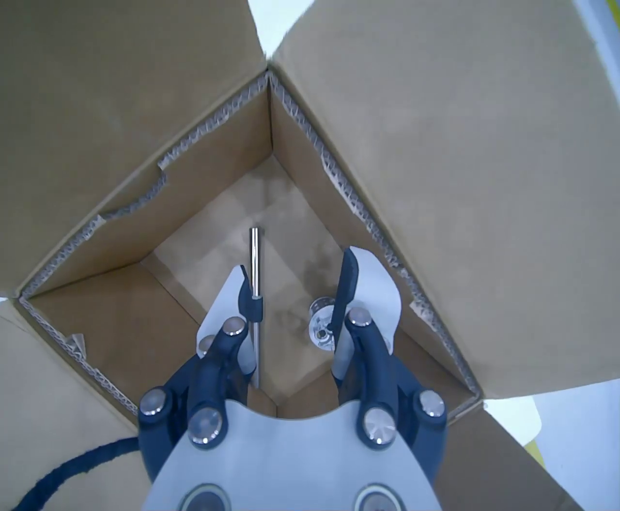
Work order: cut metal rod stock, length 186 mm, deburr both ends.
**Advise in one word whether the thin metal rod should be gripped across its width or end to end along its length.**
Width

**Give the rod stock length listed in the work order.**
186 mm

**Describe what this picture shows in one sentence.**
A two-fingered gripper reaches down into an open cardboard box that holds a thin shiny metal rod and a small round clear-and-silver object.

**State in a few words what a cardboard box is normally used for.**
Storing or shipping goods

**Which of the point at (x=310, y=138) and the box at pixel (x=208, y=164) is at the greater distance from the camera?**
the box at pixel (x=208, y=164)

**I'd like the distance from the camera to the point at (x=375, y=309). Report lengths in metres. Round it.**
0.09 m

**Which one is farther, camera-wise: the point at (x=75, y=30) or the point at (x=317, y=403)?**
the point at (x=317, y=403)

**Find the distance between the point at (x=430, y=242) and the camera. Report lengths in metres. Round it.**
0.15 m

